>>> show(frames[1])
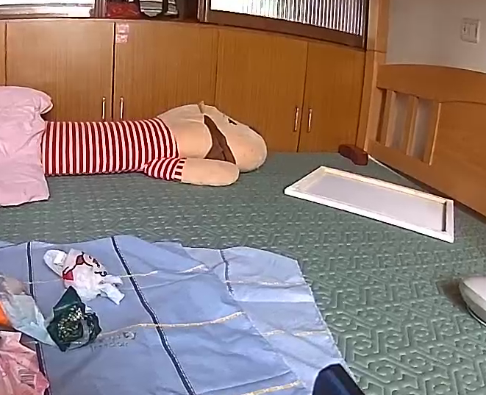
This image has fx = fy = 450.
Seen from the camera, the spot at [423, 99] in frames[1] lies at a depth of 1.60 metres.
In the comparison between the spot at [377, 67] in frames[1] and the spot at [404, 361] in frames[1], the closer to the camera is the spot at [404, 361] in frames[1].
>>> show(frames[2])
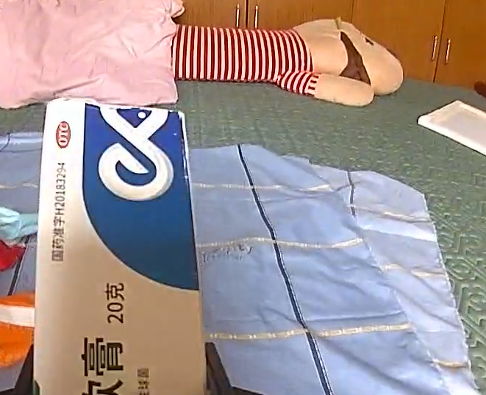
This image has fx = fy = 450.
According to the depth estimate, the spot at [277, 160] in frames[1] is 1.65 metres from the camera.
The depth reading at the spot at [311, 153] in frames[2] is 0.89 metres.
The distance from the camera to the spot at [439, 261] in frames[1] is 0.98 metres.
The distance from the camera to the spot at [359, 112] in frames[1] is 1.95 metres.
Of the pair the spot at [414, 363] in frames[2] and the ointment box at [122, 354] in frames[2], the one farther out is the spot at [414, 363] in frames[2].
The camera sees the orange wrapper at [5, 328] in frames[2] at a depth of 0.36 metres.
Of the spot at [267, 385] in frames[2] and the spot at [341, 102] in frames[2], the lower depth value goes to the spot at [267, 385] in frames[2].
